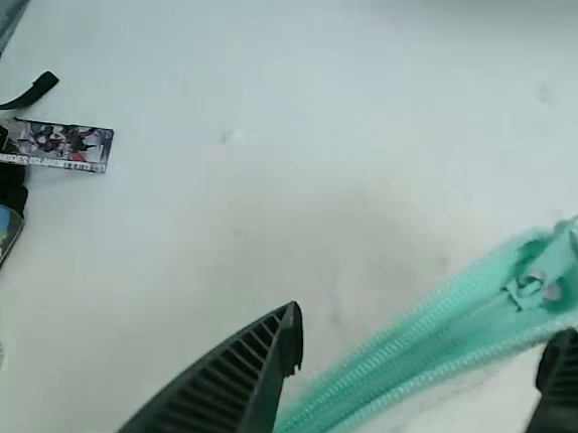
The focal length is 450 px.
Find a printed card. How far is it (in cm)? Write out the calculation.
Pixel: (55, 146)
Edges: (7, 140), (109, 151)
Size in the image = √((109 − 7)² + (151 − 140)²) = 103 px
Actual size ≈ 10.2 cm
Depth = focal length × actual size ÷ size in the image = 450 × 10.2 ÷ 103 = 44.6 cm
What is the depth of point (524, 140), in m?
0.349
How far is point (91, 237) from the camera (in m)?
0.434
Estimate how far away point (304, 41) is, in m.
0.445
